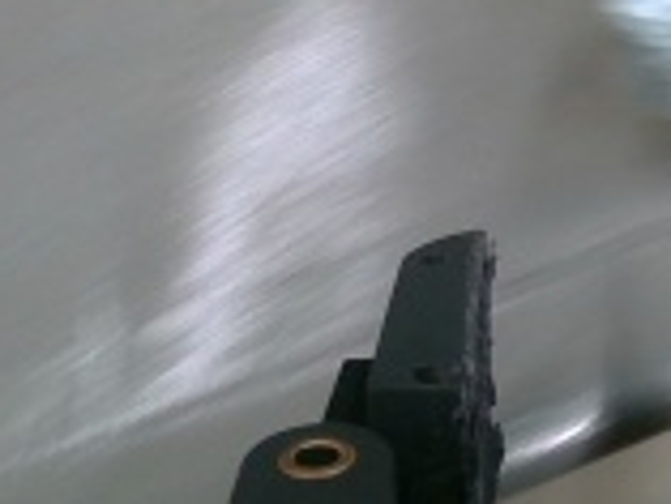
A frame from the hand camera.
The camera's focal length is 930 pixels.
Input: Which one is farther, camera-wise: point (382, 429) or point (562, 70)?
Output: Point (562, 70)
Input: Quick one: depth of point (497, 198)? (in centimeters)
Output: 17.2 cm
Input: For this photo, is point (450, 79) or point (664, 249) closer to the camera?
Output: Point (664, 249)
